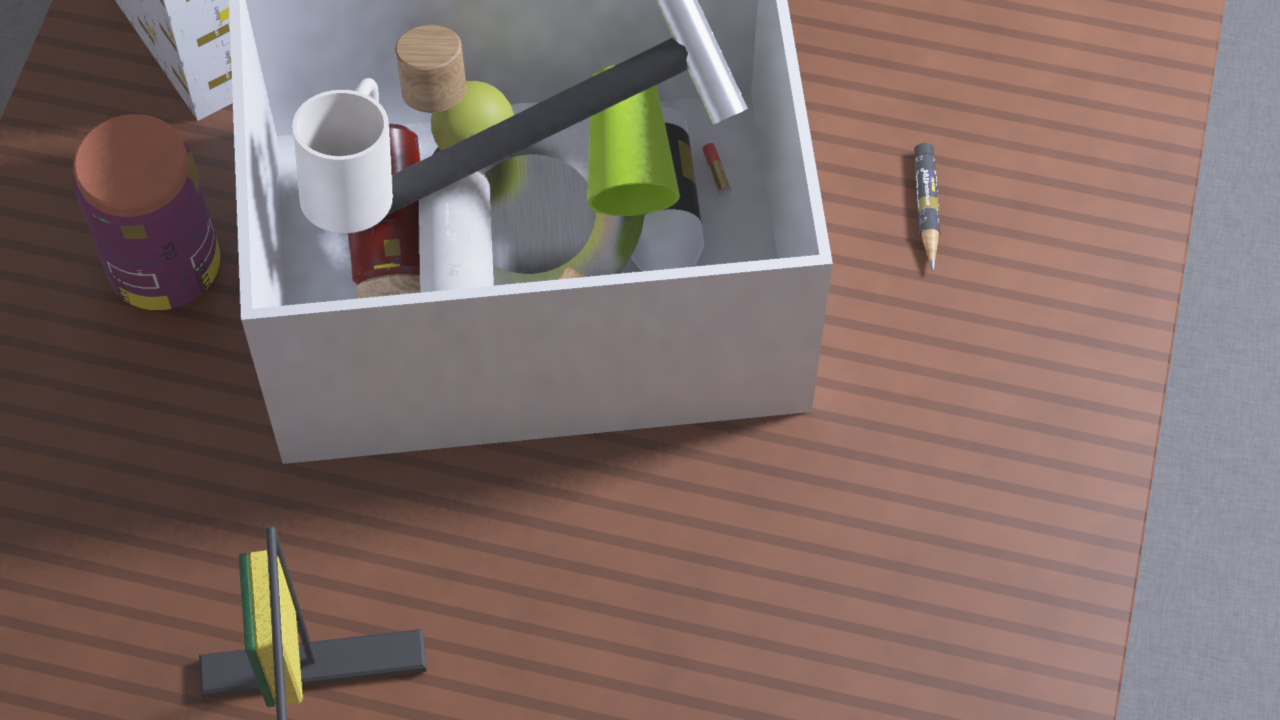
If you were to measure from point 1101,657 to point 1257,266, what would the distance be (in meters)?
1.24

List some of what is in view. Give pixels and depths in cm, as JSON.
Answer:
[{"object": "hammer", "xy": [585, 102], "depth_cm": 173.2}, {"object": "mug", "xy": [343, 180], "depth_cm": 171.4}]

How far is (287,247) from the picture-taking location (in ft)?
6.30

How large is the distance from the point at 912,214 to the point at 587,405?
1.062 ft

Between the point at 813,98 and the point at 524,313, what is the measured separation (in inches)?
16.77

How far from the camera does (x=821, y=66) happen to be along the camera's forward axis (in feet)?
6.58

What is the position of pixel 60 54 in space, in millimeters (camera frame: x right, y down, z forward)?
(-476, -251, 2010)

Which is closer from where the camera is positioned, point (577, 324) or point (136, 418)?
point (577, 324)

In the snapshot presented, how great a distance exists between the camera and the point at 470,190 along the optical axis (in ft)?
5.92

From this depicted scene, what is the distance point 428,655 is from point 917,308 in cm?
46.6

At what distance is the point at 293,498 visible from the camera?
1.82 meters

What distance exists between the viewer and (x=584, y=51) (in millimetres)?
1914

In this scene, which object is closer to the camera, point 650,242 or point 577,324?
point 577,324

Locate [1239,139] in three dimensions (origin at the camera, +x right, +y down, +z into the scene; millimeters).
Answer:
(729, -268, 2976)

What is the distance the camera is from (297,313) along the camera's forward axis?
1.64 meters

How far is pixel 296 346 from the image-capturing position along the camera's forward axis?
1.68 m

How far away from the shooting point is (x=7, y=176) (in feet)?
6.41
